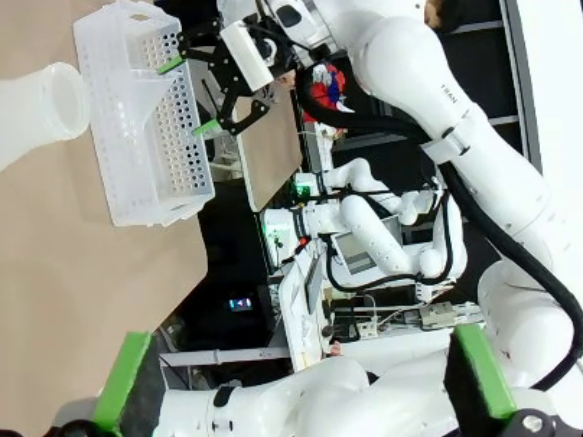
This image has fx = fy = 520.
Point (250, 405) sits 77 cm from the camera.
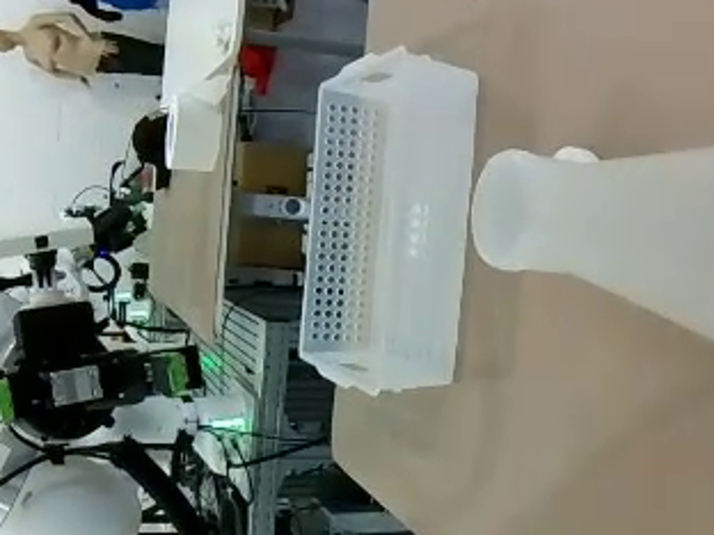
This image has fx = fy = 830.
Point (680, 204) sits 33 cm from the camera.
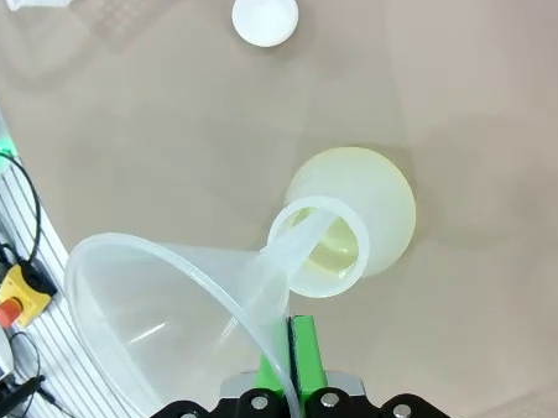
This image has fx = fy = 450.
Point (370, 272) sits 36 cm from the camera.
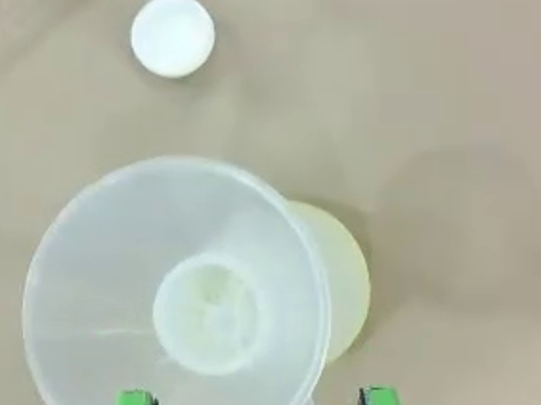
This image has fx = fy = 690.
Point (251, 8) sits 43 cm from the camera.
